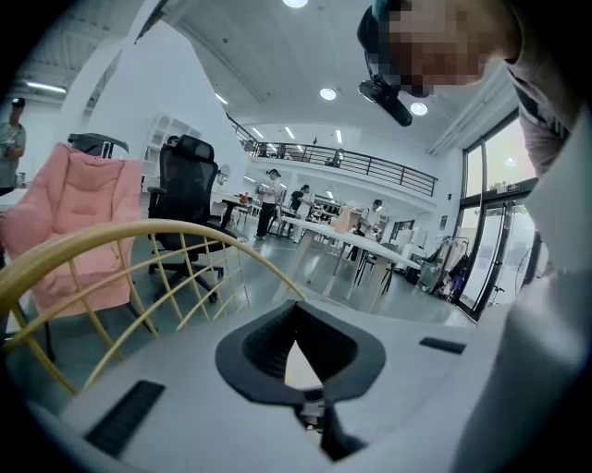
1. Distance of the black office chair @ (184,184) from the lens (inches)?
34.6 inches.
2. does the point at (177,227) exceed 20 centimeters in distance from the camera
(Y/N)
N.
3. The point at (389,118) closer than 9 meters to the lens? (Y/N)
Y.
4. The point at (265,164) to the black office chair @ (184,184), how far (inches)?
226.7 inches.
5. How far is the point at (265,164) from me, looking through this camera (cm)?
592.5 centimeters.
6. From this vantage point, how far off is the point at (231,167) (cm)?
362.2 centimeters.
